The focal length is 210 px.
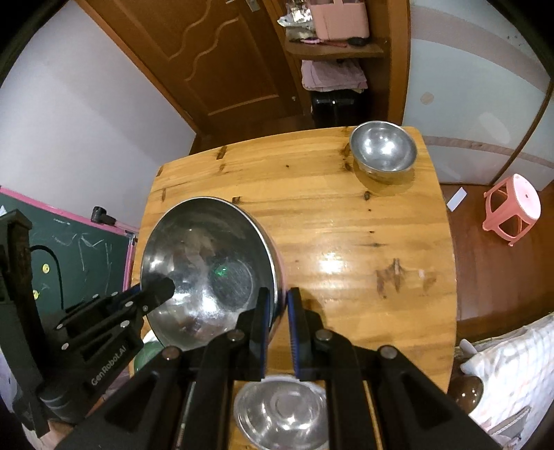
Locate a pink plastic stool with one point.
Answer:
[512, 207]

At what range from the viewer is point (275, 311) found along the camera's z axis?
4.41 inches

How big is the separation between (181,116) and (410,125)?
1.48 metres

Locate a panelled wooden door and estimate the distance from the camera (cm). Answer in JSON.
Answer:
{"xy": [225, 62], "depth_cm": 89.6}

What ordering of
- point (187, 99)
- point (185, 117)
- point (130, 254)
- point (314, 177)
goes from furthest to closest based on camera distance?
1. point (185, 117)
2. point (187, 99)
3. point (130, 254)
4. point (314, 177)

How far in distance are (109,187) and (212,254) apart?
1056 millimetres

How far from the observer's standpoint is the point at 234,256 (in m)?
0.16

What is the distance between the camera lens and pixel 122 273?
0.61 meters

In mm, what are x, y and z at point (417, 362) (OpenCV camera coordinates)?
(204, 181, 218)

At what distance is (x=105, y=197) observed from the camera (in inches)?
30.65

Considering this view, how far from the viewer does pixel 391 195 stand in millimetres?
306

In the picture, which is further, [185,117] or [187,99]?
[185,117]

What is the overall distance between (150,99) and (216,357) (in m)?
1.52

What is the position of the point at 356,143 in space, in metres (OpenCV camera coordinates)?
(0.127, -0.153, 0.298)

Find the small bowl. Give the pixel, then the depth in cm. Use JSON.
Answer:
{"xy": [382, 150], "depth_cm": 29.7}

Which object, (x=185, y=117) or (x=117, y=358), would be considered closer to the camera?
(x=117, y=358)

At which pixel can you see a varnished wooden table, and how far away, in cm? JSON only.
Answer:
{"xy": [364, 225], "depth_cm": 30.7}

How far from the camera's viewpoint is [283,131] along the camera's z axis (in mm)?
1296

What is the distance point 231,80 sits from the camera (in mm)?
1033

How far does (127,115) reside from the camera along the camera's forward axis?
2.723 ft

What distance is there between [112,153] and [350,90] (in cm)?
120.4
